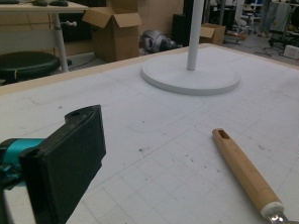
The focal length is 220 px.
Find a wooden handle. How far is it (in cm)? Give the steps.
Pixel: (246, 173)
Endpoints: (237, 178), (254, 167)
Apparent span = sqrt((254 - 237)**2 + (178 - 167)**2) = 20 px
Real span ~ 1.8 cm
Depth = focal length * real span / apparent span = 220 * 1.8 / 20 = 19.8 cm
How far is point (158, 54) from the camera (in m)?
0.660
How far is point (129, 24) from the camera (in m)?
2.148
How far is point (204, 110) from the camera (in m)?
0.341
